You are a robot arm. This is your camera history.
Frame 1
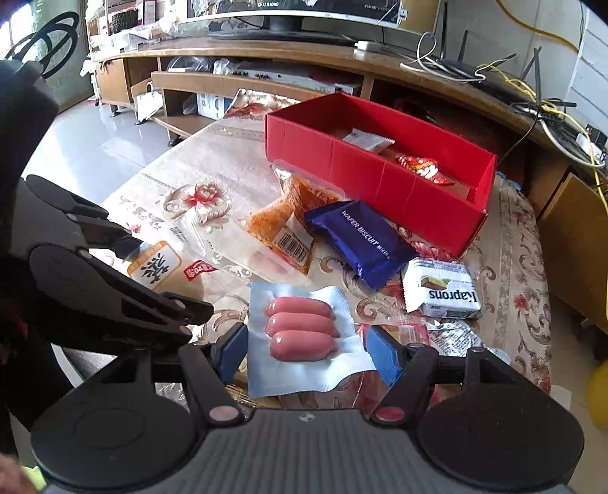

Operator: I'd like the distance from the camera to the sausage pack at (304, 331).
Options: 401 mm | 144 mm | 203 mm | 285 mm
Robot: 144 mm
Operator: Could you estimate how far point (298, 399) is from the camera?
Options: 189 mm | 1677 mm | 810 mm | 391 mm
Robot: 189 mm
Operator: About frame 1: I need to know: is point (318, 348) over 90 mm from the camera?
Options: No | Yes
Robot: Yes
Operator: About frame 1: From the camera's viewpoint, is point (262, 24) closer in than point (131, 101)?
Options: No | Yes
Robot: Yes
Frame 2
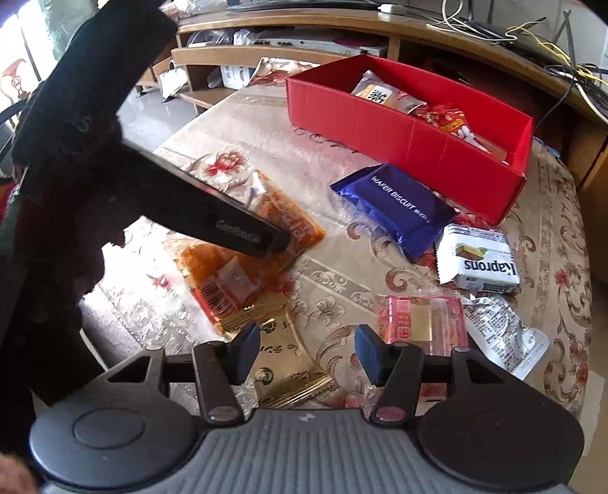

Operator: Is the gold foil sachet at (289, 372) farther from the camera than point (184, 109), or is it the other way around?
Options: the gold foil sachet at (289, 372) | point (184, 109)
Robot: point (184, 109)
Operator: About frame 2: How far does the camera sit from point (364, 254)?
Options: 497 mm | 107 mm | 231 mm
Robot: 231 mm
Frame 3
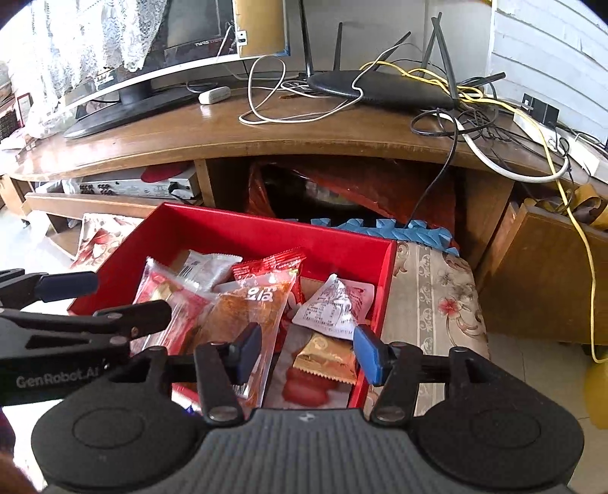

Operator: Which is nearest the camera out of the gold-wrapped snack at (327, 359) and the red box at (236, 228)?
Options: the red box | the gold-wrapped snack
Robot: the gold-wrapped snack
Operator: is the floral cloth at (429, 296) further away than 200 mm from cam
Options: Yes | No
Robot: Yes
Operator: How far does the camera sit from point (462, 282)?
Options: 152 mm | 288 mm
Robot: 288 mm
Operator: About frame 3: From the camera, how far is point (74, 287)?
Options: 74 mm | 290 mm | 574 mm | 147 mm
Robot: 147 mm
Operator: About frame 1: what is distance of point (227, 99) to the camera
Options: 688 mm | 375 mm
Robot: 688 mm
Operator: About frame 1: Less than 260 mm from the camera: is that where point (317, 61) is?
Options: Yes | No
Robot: No
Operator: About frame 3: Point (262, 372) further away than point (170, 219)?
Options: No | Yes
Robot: No
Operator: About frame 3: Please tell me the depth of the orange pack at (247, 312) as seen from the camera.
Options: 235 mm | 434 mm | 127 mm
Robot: 235 mm
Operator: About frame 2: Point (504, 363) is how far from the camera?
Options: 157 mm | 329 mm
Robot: 157 mm
